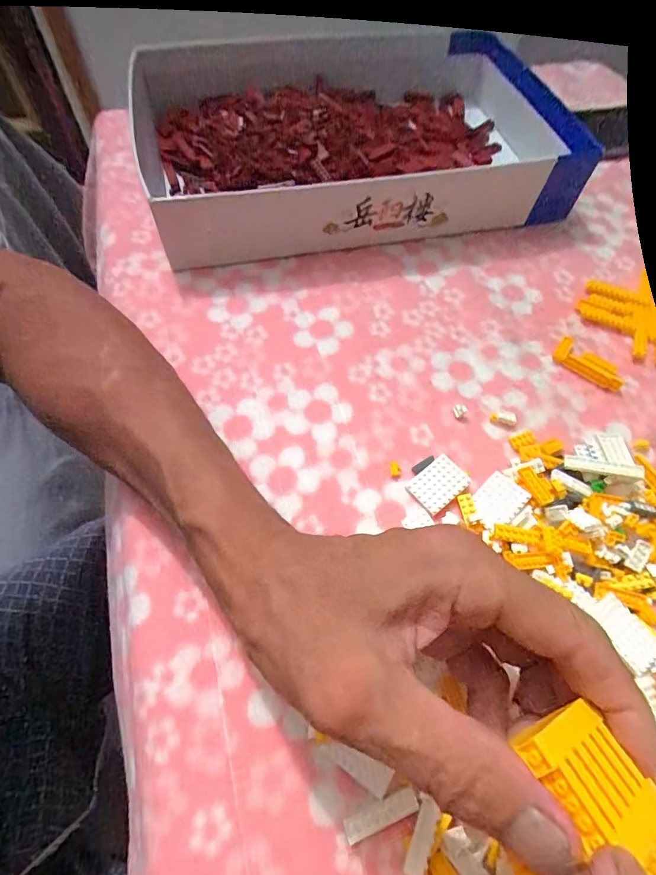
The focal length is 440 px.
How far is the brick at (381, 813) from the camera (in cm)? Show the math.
Edge pixels: (344, 833), (417, 795)
True size ≈ 3.4 cm
Size in the image = √((417 − 344)² + (833 − 795)²) = 82 px
Depth = focal length × true size / size in the image = 440 × 3.4 / 82 = 18.2 cm
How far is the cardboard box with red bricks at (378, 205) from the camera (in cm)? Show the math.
Edge pixels: (139, 178), (581, 121)
True size ≈ 39.8 cm
Size in the image = √((581 − 139)² + (178 − 121)²) = 446 px
Depth = focal length × true size / size in the image = 440 × 39.8 / 446 = 39.3 cm
